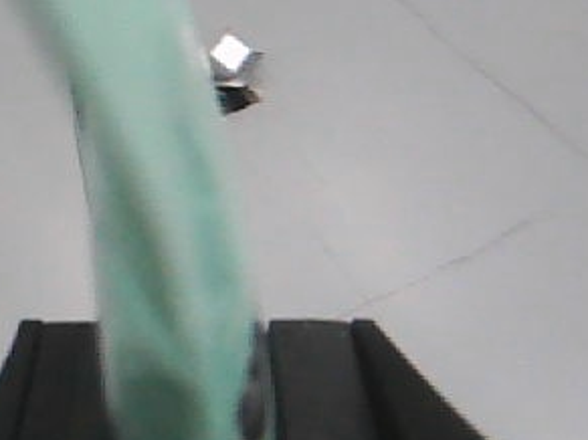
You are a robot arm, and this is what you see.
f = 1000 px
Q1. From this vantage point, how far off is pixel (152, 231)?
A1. about 9.3cm

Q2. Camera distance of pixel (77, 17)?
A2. about 8.7cm

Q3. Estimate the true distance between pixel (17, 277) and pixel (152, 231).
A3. about 128.0cm

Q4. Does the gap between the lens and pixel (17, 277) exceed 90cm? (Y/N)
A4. Y

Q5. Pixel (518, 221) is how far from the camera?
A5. about 153.4cm

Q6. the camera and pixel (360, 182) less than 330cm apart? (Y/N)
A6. Y

